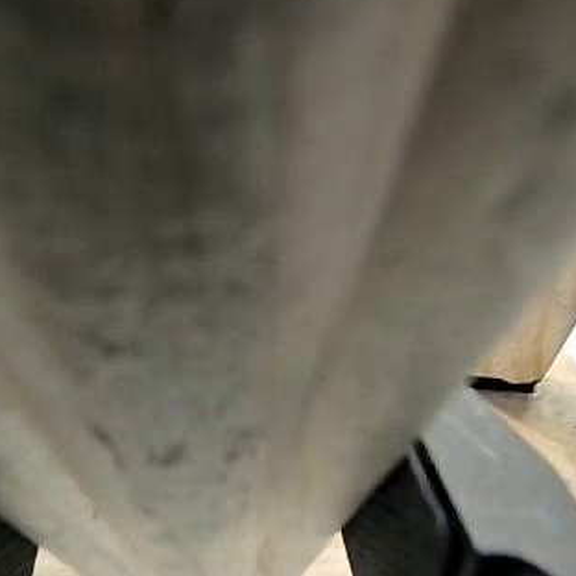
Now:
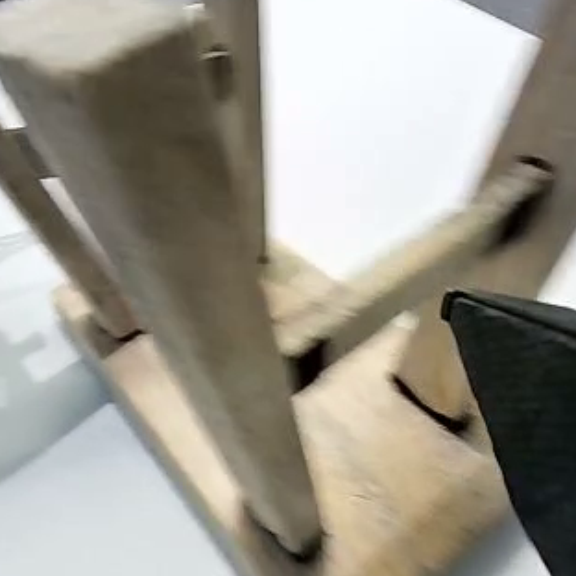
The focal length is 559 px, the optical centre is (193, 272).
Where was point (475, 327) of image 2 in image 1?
on the gripper
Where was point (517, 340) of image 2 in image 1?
on the gripper
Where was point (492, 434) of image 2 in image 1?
on the gripper
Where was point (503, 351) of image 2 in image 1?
on the gripper
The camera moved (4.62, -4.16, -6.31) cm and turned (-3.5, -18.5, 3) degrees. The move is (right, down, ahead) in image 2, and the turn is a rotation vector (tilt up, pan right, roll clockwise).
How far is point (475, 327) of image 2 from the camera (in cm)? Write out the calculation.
Same point in image 1: it moves with the camera, so can't triangulate
Depth by eye ≈ 8.9 cm
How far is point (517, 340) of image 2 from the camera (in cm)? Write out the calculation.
Same point in image 1: it moves with the camera, so can't triangulate
Depth by eye ≈ 7.9 cm
